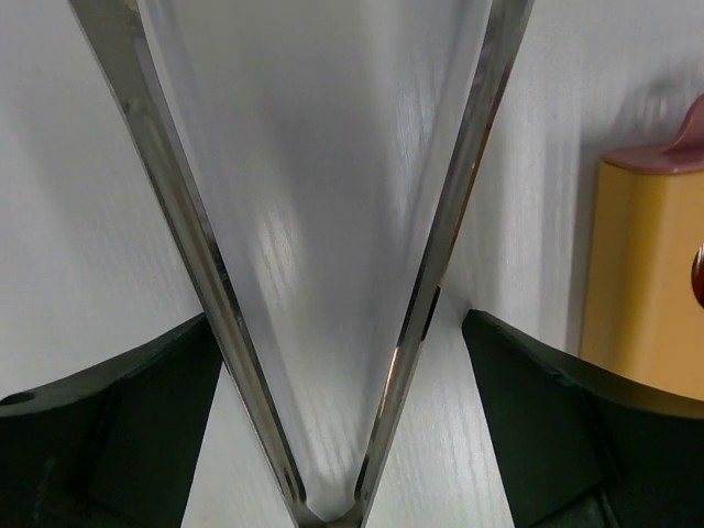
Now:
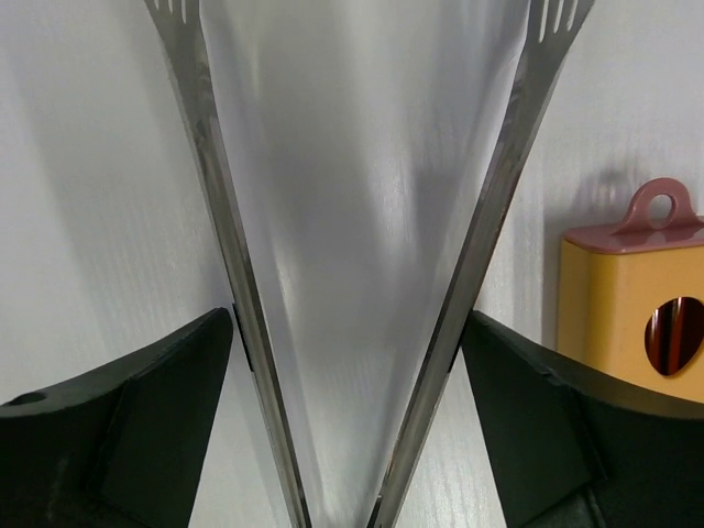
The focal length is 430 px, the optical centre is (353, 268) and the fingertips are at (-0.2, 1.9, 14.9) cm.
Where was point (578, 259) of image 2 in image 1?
[619, 183]
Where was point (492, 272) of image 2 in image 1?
[517, 201]
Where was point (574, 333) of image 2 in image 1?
[609, 269]
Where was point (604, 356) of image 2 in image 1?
[644, 293]
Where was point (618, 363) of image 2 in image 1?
[660, 300]
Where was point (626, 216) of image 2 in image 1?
[680, 131]
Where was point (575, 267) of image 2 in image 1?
[615, 193]
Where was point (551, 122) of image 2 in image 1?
[591, 21]
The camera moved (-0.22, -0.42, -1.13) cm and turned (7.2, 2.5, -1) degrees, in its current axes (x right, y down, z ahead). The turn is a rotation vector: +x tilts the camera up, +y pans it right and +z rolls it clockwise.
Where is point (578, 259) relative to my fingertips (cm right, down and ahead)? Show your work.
Match in image 1: (619, 183)
Lens distortion: small
With the camera's turn undone = (619, 183) rotated by (-7.2, -2.5, 1) degrees = (591, 244)
Parallax in y = 244 − 259 = -15 px
Pixels from centre = 244 − 268 = -24 px
Depth = (focal length × move down − pixels from centre × move ahead) / parallax = (430 × (-0.42) − (-24) × (-1.13)) / (-15) = (-180.6 − 27.12) / (-15) = -207.72 / (-15) = 13.8 cm
Right of the camera = (x − centre x) × depth / focal length = (578 − 353) × 13.8 / 430 = 7.2 cm
Down from the camera = (y − centre y) × depth / focal length = (259 − 268) × 13.8 / 430 = -0.3 cm
From the fingertips = (right, down, depth) − fingertips = (7.2, -0.3, 13.8) − (-0.2, 1.9, 14.9) = (7.4, -2.2, -1.1) cm
Is that point where the fingertips would close? no
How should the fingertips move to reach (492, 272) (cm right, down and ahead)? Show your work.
Match in image 1: (517, 201)
Lens distortion: small
With the camera's turn undone = (517, 201) rotated by (-7.2, -2.5, 1) degrees = (495, 259)
Parallax in y = 259 − 272 = -13 px
Pixels from centre = 259 − 268 = -9 px
Depth = (focal length × move down − pixels from centre × move ahead) / parallax = (430 × (-0.42) − (-9) × (-1.13)) / (-13) = (-180.6 − 10.17) / (-13) = -190.77 / (-13) = 14.7 cm
Right of the camera = (x − centre x) × depth / focal length = (492 − 353) × 14.7 / 430 = 4.8 cm
Down from the camera = (y − centre y) × depth / focal length = (272 − 268) × 14.7 / 430 = 0.1 cm
From the fingertips = (right, down, depth) − fingertips = (4.8, 0.1, 14.7) − (-0.2, 1.9, 14.9) = (5.0, -1.8, -0.2) cm
Is that point where the fingertips would close? maybe
